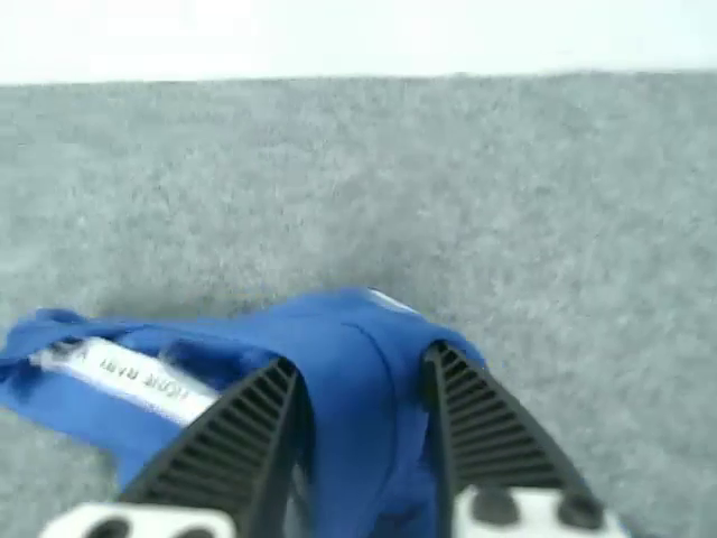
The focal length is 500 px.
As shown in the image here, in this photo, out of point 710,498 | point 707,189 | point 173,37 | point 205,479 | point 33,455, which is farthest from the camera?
point 707,189

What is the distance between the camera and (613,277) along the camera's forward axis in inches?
11.13

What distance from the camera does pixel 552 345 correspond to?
25.8 cm

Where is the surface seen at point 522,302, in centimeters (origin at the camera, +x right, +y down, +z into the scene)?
(8.8, 1.7, 26.7)

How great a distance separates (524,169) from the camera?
1.020 ft

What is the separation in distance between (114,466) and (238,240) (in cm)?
11.6

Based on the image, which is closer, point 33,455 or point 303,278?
point 33,455

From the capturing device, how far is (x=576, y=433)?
0.239 metres

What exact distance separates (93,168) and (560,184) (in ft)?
0.876

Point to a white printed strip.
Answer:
(124, 376)

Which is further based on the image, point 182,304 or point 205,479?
point 182,304

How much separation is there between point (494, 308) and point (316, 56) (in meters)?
0.186

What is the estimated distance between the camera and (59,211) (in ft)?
0.838

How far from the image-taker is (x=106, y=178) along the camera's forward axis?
0.268 m

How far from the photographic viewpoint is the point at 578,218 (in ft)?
0.981

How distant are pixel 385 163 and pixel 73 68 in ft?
0.605

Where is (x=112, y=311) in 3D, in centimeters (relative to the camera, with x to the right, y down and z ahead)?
(-11.3, 1.9, 23.5)

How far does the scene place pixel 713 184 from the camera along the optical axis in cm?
32.7
